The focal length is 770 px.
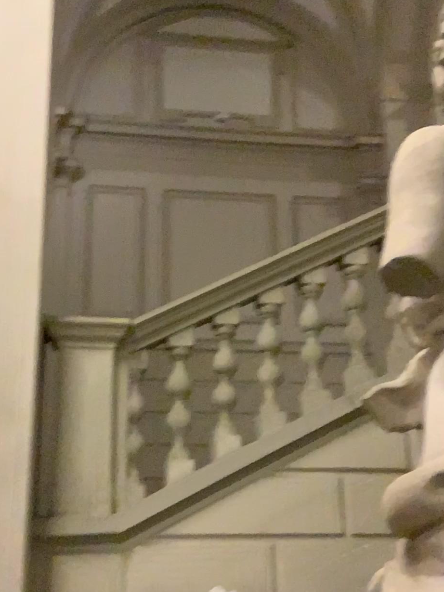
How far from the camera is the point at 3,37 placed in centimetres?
363

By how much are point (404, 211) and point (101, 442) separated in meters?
1.88

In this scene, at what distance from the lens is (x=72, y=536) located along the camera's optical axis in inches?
132

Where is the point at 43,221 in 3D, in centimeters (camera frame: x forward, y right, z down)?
(359, -83, -34)

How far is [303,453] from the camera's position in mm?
3636

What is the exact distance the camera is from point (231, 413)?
3718mm

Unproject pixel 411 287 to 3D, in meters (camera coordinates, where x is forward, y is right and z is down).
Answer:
(2.29, 0.56, -0.03)

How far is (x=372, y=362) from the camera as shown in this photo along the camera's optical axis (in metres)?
3.85

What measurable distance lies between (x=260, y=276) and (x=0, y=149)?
4.51ft

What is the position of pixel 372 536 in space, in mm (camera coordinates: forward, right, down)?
(3575, 696, 1116)

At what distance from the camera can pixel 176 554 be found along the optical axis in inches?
135

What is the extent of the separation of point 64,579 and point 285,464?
1.12 meters

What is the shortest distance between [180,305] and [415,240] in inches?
69.0

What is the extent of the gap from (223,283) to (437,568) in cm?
213

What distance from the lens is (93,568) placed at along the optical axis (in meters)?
3.34

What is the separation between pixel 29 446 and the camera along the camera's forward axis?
10.4 feet

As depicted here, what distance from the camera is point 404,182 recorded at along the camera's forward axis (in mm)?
2401
